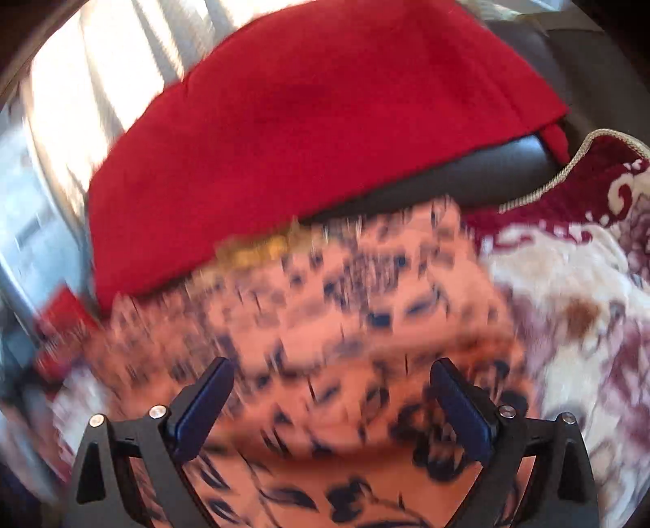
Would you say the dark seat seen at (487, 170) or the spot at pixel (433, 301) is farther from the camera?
dark seat seen at (487, 170)
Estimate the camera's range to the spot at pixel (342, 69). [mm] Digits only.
240
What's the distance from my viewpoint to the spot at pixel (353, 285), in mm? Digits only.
226
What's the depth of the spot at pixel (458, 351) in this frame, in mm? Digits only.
142
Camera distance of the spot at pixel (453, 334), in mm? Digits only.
152
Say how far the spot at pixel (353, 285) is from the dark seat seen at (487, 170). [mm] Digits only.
245
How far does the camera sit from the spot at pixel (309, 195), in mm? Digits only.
317
